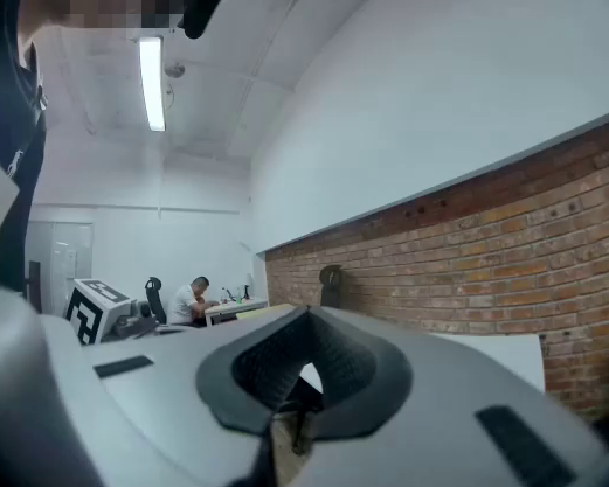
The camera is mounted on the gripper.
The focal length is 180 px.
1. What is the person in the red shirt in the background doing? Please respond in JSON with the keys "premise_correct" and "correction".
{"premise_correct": false, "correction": "The person in the background is wearing a white shirt, not a red one, and is seated leaning over a desk."}
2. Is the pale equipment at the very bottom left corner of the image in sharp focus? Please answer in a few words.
No, it is blurred.
3. Could you check if the distant desk at (x=235, y=307) is closer to the camera than 0.8 metres? Write 1 for yes and 0 for no.
0
4. Determine whether pixel (x=228, y=293) or pixel (x=284, y=380) is closer to the camera.
pixel (x=284, y=380)
5. the depth at pixel (x=331, y=294)?
1.17 metres
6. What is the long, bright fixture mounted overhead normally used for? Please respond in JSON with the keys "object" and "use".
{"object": "ceiling light", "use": "illuminating the room"}
7. Distance of pixel (x=215, y=105) relative to the distant desk at (x=235, y=307)?
2.37 metres
